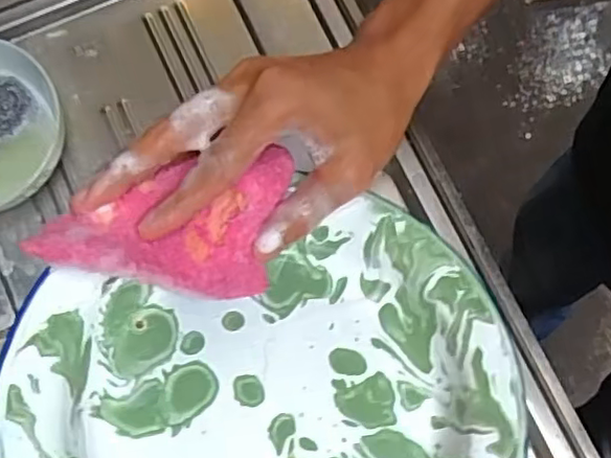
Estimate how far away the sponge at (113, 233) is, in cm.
28.6
